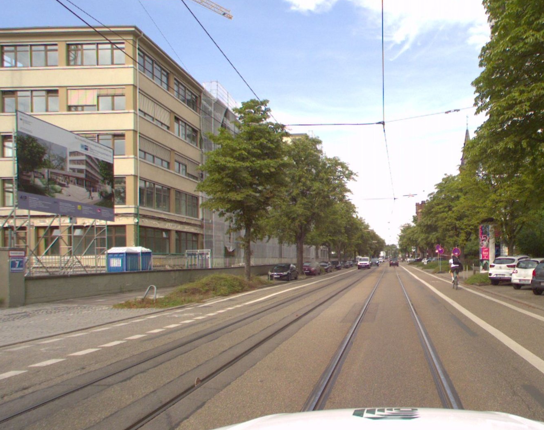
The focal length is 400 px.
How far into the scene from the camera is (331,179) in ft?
122

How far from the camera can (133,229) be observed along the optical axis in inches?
1510

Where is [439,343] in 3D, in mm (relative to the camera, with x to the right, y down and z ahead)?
(2868, 2179, 6252)

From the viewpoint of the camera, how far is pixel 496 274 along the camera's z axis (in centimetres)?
1884

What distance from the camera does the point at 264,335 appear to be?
8.19 metres

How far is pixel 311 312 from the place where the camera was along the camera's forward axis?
11428 millimetres

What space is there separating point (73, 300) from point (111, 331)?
8.70 meters

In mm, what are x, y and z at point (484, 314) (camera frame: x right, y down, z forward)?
(5546, 2555, 9286)

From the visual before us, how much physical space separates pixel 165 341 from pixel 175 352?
1.27m

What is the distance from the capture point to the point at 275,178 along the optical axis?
1069 inches

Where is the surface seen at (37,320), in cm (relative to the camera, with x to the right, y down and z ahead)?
(-628, 301, 1313)

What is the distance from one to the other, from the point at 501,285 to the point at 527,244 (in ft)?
42.7

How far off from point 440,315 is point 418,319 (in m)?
0.97

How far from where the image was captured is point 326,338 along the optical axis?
741 cm

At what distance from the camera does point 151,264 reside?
23820 mm

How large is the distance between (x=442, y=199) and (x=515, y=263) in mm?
23616

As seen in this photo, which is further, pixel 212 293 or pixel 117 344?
pixel 212 293

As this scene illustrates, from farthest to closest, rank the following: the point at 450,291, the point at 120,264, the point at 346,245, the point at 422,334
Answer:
the point at 346,245
the point at 120,264
the point at 450,291
the point at 422,334

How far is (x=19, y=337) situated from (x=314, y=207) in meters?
27.7

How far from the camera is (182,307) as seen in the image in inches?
631

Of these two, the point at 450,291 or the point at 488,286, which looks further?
the point at 488,286

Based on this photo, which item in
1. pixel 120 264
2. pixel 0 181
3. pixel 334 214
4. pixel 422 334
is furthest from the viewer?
pixel 334 214

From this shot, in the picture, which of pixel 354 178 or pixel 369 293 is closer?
pixel 369 293
